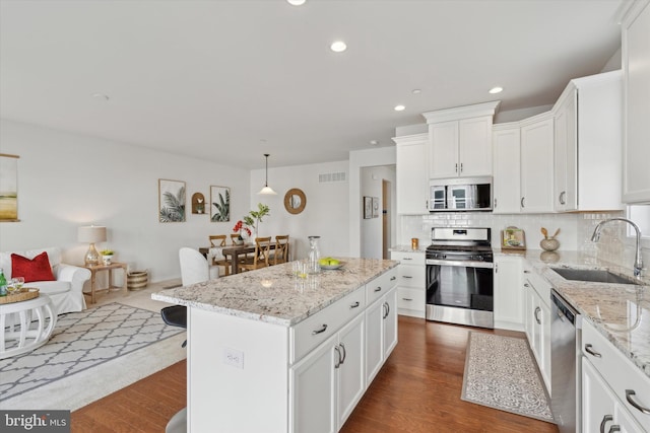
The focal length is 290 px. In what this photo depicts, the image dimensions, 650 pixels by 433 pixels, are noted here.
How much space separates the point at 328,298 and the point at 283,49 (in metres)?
1.95

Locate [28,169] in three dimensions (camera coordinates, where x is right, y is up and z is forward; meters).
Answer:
(-4.28, 0.68, 4.25)

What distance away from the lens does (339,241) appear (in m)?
7.05

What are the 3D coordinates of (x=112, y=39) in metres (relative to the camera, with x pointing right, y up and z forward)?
(-1.58, 1.32, 2.18)

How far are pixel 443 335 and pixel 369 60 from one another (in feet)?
9.57

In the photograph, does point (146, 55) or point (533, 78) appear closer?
point (146, 55)

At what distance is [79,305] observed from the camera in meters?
4.01

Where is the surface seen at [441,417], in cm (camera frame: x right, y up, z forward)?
(77, -133, 194)

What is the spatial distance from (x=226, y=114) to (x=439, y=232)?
10.7 feet

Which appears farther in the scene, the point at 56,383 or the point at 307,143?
the point at 307,143

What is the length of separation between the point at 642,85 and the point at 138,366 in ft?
13.3

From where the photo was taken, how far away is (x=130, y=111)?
145 inches

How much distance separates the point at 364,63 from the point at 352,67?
11 cm

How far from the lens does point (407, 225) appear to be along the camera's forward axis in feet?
14.4

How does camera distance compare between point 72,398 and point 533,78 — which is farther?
point 533,78

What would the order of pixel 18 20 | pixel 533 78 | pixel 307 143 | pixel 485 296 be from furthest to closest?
pixel 307 143
pixel 485 296
pixel 533 78
pixel 18 20

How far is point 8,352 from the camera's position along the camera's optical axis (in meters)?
2.71

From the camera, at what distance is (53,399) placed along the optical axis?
6.87 feet

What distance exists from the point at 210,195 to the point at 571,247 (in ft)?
22.2

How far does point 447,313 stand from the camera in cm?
359

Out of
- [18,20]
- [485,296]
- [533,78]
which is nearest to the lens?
[18,20]

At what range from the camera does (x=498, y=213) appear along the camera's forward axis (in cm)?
365

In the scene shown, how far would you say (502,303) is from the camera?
3.34 meters
